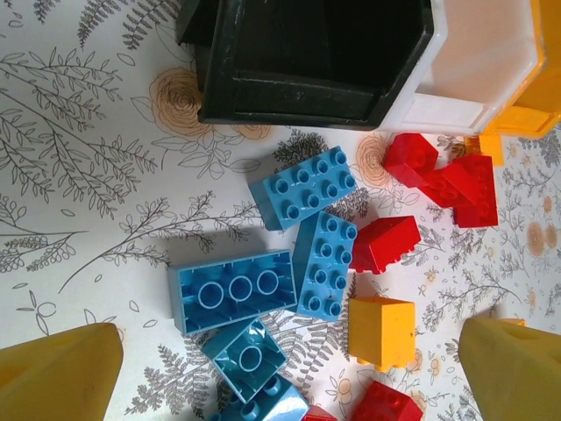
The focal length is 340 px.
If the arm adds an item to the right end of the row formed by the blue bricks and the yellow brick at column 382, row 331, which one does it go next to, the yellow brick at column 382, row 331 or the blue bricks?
the yellow brick

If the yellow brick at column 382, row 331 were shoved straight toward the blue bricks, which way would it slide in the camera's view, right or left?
left

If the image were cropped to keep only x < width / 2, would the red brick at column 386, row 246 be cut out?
yes

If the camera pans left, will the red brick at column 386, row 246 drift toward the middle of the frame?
no

